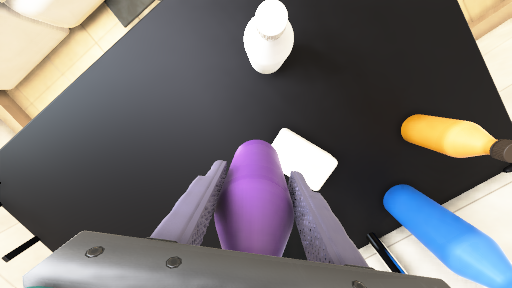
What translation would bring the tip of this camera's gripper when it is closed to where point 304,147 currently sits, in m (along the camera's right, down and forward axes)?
(0.093, -0.026, 0.197)

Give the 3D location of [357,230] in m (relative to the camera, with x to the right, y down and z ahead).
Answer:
(0.245, 0.209, 0.501)

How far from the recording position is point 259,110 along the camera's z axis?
437 mm

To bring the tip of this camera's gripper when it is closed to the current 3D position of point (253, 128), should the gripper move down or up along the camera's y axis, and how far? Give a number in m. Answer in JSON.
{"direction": "up", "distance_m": 0.066}

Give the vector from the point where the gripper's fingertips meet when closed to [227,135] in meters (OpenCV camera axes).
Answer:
(-0.063, -0.051, 0.247)

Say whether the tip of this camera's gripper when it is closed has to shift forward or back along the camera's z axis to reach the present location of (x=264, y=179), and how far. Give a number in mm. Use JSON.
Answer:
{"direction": "back", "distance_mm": 47}

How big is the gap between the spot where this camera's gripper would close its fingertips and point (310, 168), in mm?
234

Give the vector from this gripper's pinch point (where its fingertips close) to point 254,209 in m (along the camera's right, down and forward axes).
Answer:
(-0.002, 0.009, -0.072)

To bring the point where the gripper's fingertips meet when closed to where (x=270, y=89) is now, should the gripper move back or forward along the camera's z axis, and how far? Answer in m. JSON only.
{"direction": "forward", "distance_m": 0.220}

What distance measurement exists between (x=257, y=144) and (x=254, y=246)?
15.5 centimetres

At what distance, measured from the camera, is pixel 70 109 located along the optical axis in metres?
0.448

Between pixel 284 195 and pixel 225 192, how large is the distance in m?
0.044

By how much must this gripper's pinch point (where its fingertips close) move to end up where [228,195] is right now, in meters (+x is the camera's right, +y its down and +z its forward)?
(-0.021, 0.005, -0.054)

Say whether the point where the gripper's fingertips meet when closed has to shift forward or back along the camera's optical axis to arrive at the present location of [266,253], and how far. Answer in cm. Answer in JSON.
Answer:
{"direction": "back", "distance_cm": 9.3}

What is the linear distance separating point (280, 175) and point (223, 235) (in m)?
0.078

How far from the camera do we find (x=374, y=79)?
1.365ft

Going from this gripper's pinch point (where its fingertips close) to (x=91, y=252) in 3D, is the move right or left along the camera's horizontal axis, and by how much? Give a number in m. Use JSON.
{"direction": "left", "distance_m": 0.051}

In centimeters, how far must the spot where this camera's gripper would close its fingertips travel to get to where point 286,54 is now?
17.1

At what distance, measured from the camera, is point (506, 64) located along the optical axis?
0.765m

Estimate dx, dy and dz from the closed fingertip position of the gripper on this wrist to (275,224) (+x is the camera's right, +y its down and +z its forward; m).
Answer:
(0.011, 0.018, -0.075)
